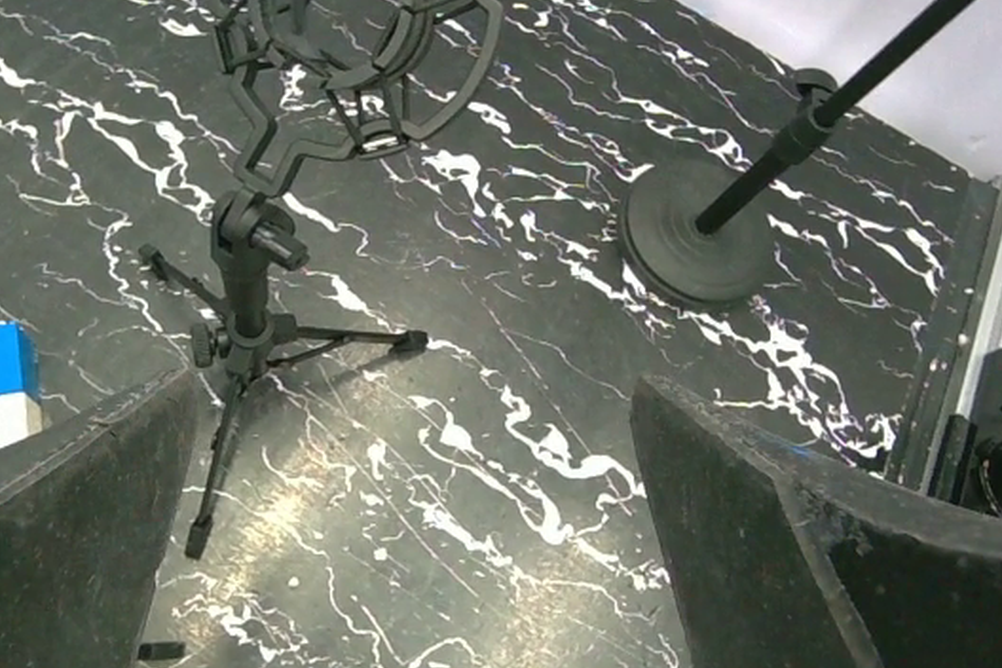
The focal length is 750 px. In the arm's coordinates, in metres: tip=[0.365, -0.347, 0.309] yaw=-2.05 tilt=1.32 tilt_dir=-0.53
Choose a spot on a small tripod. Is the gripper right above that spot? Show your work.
Small tripod: at (253, 238)
Going straight down, the gripper lands at: (325, 556)
Gap right in the picture: about -0.041 m
Gap up in the picture: about 0.083 m
Picture right, in the arm's axes = (cos(yaw), sin(yaw)) = (cos(-2.05), sin(-2.05)) = (-0.461, -0.887)
Picture up, in the arm's axes = (-sin(yaw), cos(yaw)) = (0.887, -0.461)
Move = gap right * picture right + gap up * picture up = -0.041 * (-0.461, -0.887) + 0.083 * (0.887, -0.461) = (0.093, -0.002) m
New position = tip + move = (0.365, -0.347) + (0.093, -0.002) = (0.458, -0.349) m
Length of the move = sqrt(0.093^2 + (-0.002)^2) = 0.093 m
Lined up (within 0.02 m)? 0.093 >= 0.02, so no
